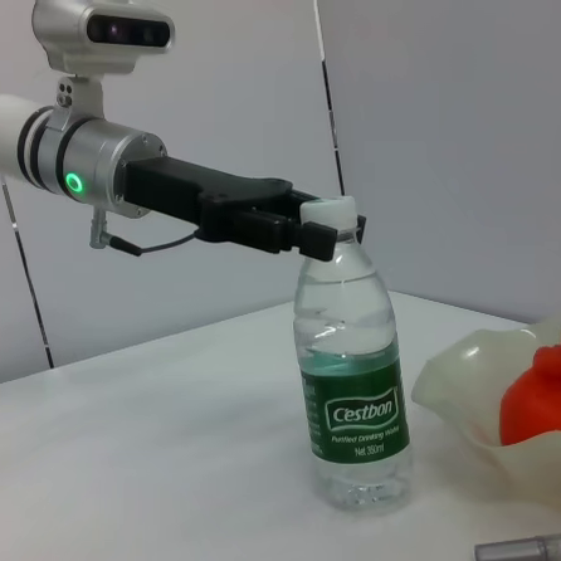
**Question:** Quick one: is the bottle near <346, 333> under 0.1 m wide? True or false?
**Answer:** True

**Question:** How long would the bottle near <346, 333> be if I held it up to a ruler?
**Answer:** 0.181 m

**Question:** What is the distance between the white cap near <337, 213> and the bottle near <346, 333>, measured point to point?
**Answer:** 0.067 m

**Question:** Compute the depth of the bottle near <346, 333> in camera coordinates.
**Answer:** 0.425 m

